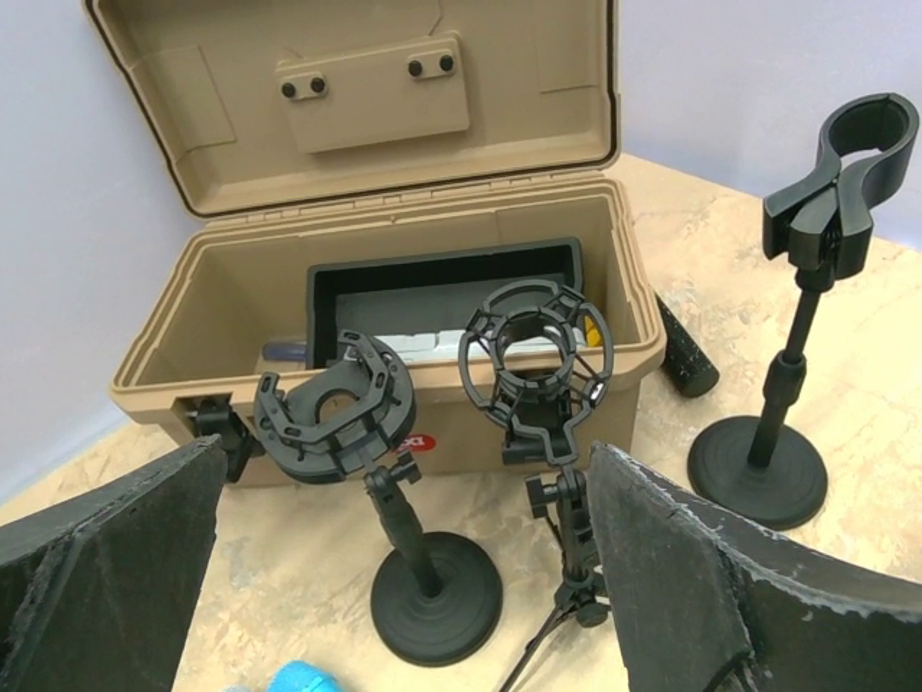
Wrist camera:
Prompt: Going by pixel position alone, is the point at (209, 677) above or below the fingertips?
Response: In the image, the point at (209, 677) is below the fingertips.

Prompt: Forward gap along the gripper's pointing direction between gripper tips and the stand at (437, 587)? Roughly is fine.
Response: About 0.11 m along the axis.

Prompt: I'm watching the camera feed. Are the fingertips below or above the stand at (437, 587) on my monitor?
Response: The fingertips appear above the stand at (437, 587) in the photo.

